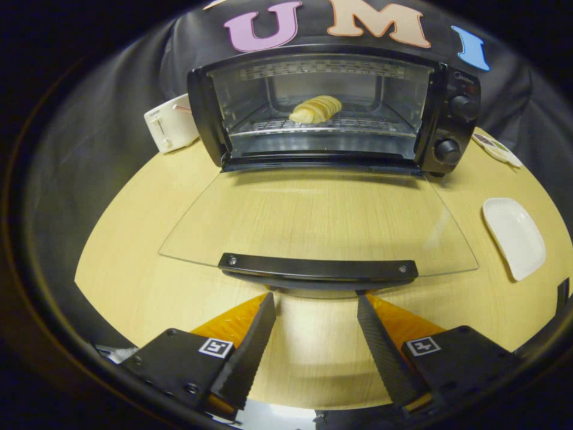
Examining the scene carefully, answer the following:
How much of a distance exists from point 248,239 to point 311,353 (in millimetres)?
150

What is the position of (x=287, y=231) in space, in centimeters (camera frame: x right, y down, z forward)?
(0.1, 2.0, 21.3)

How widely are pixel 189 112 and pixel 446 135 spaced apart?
0.485 m

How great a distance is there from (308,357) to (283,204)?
193 millimetres

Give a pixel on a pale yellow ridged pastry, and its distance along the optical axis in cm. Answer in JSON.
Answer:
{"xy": [316, 110], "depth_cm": 20.8}

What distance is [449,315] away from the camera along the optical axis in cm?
10.9

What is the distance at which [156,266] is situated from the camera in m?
0.217

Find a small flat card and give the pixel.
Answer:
(497, 148)

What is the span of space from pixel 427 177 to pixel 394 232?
0.138 metres

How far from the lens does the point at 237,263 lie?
0.473 feet

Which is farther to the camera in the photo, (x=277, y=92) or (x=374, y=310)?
(x=277, y=92)

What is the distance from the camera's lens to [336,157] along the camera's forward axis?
23.1 cm

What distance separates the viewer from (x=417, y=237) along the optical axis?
0.173 metres

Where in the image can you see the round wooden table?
[131,281]

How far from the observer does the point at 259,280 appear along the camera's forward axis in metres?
0.142

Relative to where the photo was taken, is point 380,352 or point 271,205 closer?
point 380,352

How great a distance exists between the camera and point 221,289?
0.181 metres

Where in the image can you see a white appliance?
[169, 123]

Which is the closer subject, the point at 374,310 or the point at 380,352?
the point at 380,352

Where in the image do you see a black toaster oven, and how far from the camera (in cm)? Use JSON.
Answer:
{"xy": [447, 114], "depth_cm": 13.3}

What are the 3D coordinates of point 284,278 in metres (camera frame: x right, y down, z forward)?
(-0.003, 0.054, 0.139)

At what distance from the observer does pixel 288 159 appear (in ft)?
0.802

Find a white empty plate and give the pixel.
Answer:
(514,236)
